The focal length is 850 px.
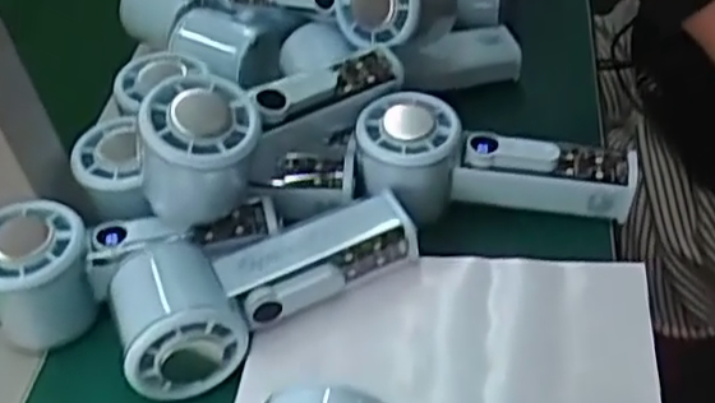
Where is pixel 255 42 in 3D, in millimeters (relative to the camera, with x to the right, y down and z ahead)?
(-66, -103, 554)

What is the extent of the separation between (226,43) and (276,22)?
37 mm

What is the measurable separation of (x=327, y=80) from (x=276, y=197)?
0.070 metres

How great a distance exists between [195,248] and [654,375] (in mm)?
236

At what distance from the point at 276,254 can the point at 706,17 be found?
0.315 m

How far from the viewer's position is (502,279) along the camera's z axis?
1.465ft

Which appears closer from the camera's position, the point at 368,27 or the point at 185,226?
the point at 185,226

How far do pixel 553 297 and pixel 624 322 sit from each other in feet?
0.125

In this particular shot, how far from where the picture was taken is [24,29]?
1.362 metres

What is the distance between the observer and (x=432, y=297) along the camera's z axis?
45.0 cm

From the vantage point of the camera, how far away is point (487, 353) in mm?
421

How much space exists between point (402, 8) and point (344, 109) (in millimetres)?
76

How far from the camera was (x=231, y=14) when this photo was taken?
23.04 inches

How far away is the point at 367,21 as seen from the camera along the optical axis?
510 mm

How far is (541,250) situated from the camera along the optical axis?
0.491 m

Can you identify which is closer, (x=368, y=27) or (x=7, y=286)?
(x=7, y=286)

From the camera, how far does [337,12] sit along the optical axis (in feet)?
1.748

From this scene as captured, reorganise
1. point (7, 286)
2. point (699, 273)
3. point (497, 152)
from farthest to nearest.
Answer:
1. point (699, 273)
2. point (497, 152)
3. point (7, 286)

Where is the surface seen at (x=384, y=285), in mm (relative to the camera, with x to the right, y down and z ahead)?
(15, 44, 450)

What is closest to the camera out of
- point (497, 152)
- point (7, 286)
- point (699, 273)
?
point (7, 286)

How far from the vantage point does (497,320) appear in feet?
1.410

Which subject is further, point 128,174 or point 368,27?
point 368,27

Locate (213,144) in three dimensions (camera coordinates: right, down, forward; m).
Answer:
(-0.069, -0.027, 0.415)
